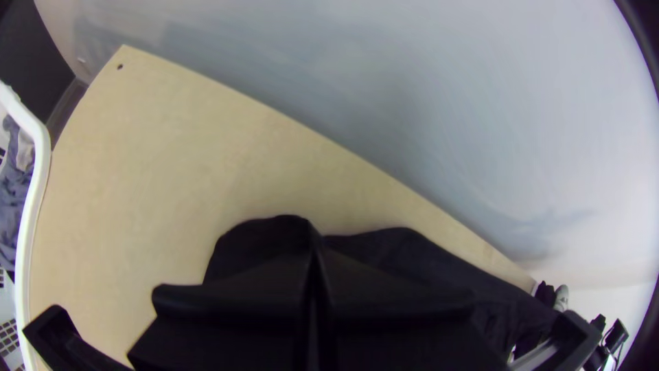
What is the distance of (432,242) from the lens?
25.8 cm

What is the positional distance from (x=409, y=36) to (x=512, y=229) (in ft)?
1.960

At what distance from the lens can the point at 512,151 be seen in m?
0.273

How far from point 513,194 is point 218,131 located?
530 millimetres

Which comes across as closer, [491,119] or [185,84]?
[185,84]

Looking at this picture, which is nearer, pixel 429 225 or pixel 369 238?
pixel 369 238

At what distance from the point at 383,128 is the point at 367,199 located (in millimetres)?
181

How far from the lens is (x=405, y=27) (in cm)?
19.6

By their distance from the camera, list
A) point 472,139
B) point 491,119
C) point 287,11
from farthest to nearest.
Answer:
point 472,139 → point 491,119 → point 287,11

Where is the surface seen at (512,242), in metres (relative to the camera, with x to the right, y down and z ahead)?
(0.637, 0.167, 0.543)

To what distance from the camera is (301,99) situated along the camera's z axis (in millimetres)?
367

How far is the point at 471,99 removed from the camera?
0.784 ft

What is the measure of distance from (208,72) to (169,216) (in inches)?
12.22

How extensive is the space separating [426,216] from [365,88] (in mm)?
190

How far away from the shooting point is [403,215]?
0.250m

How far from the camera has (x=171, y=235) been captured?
6.47 inches

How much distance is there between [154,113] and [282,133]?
0.405 ft

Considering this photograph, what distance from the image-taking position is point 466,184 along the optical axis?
0.407m

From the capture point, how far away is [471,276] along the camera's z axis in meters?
0.286

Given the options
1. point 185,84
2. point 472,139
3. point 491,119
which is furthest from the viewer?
point 472,139

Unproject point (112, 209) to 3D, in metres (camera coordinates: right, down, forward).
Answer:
(-0.169, 0.016, 0.146)

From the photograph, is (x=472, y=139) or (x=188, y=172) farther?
(x=472, y=139)

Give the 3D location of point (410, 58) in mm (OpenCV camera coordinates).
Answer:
(114, -154, 231)
